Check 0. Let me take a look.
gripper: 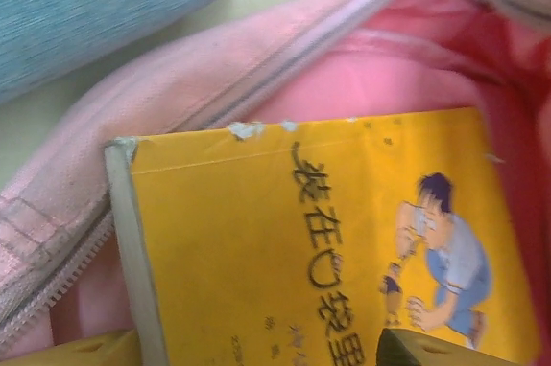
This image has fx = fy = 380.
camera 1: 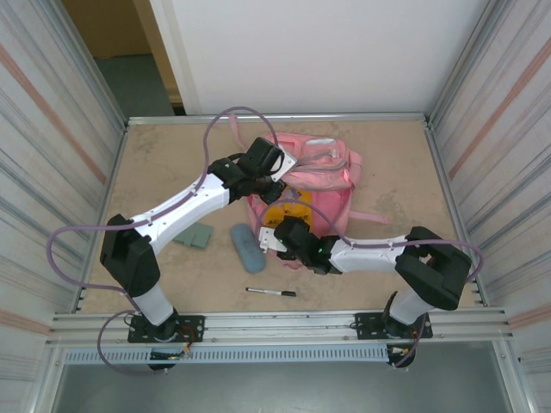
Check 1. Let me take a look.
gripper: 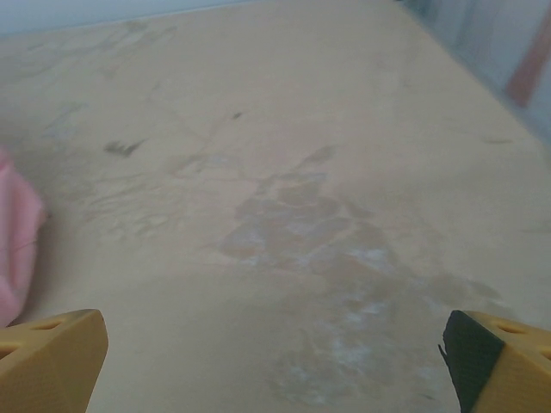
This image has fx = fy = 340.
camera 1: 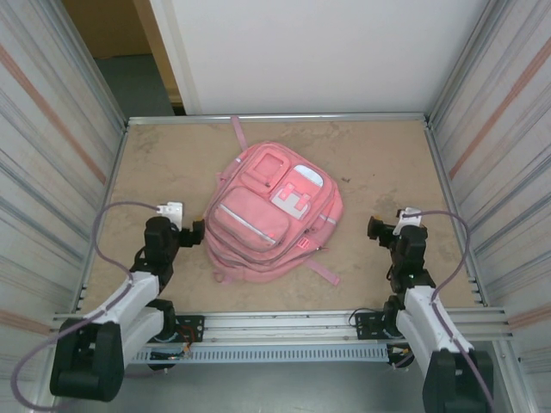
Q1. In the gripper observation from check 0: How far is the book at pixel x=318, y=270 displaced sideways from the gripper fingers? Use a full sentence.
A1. I need to move sideways to line up with the book at pixel x=318, y=270, and the move is 0.6 inches to the right.

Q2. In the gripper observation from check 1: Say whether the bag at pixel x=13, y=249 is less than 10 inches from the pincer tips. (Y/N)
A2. Y

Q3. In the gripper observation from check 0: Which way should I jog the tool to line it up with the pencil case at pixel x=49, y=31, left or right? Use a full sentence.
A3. Relative to my fingers, the pencil case at pixel x=49, y=31 is on my left.

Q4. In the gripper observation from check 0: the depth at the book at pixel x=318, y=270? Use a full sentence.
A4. The book at pixel x=318, y=270 appears at a camera distance of 4.2 inches.

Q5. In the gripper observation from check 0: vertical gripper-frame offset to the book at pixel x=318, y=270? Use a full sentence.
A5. Seen from the wrist camera, the book at pixel x=318, y=270 sits off the gripper axis vertically, at 0.4 inches up.

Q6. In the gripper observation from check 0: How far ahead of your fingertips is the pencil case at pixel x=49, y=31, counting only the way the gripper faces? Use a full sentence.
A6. For the fingertips to be even with the pencil case at pixel x=49, y=31, the arm must advance 1.0 inches.

